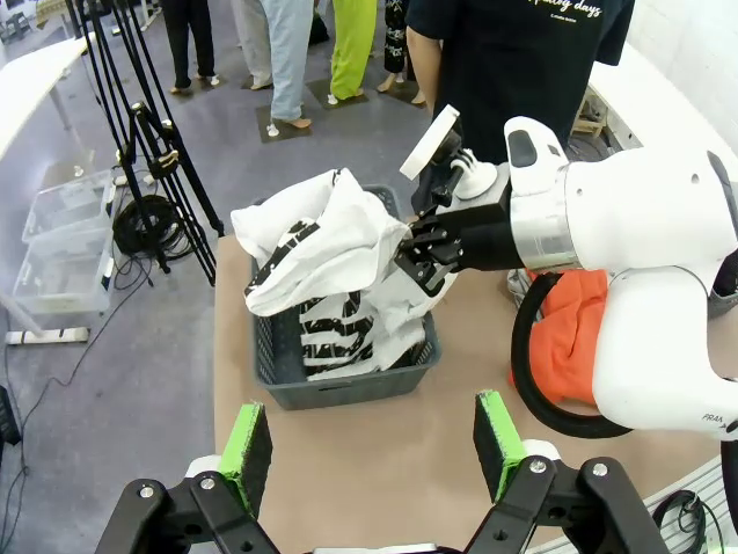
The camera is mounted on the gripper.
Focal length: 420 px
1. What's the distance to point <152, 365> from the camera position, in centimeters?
147.1 centimeters
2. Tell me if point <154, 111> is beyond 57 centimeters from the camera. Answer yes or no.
Yes
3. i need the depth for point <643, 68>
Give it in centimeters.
135.5 centimeters
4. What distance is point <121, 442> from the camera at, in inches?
50.5 inches
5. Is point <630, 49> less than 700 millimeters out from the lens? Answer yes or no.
No
